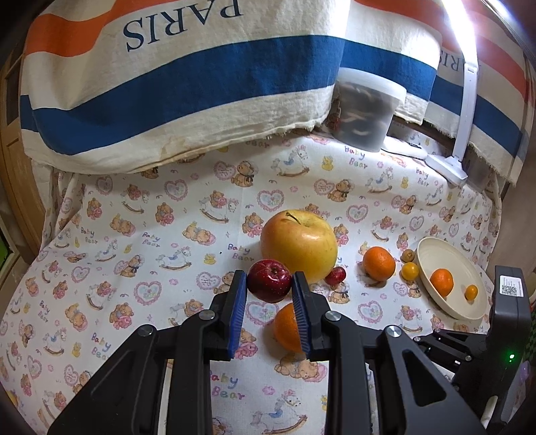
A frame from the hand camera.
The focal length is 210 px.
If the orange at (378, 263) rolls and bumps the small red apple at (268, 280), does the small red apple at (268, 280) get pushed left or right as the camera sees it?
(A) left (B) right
(A) left
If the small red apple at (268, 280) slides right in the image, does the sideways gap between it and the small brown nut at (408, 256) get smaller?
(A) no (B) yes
(B) yes
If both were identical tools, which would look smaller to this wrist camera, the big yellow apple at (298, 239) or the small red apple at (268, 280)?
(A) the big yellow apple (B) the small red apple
(A) the big yellow apple
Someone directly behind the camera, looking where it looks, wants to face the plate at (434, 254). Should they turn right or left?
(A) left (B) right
(B) right
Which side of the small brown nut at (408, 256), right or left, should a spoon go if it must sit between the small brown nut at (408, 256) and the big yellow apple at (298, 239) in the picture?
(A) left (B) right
(A) left
